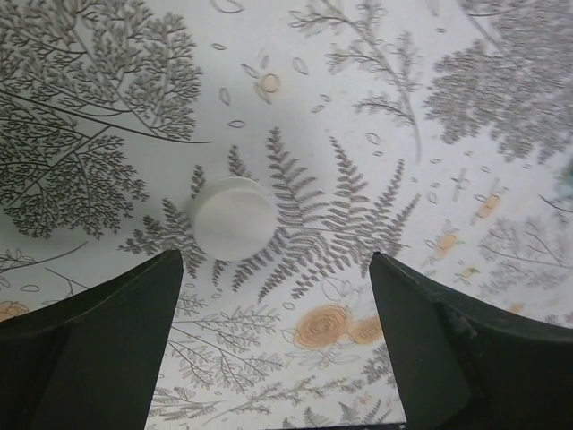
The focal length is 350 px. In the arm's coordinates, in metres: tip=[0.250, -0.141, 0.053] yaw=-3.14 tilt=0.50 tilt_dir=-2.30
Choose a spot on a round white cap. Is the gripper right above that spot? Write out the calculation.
Round white cap: pixel (234, 215)
Going straight down, the gripper lands at: (257, 228)
Offset right in the image: about -0.010 m
Offset up in the image: about 0.008 m
Image right, in the arm's axes = (cos(yaw), sin(yaw)) = (cos(-3.14), sin(-3.14)) = (-1.000, -0.002)
Image up, in the arm's axes = (-sin(yaw), cos(yaw)) = (0.002, -1.000)
Move = offset right * image right + offset up * image up = -0.010 * (-1.000, -0.002) + 0.008 * (0.002, -1.000) = (0.010, -0.008) m
Goal = tip + move = (0.250, -0.141) + (0.010, -0.008) = (0.260, -0.149) m
Length of the move = sqrt(0.010^2 + (-0.008)^2) = 0.013 m
Lined up (within 0.02 m)? 0.013 < 0.02, so yes
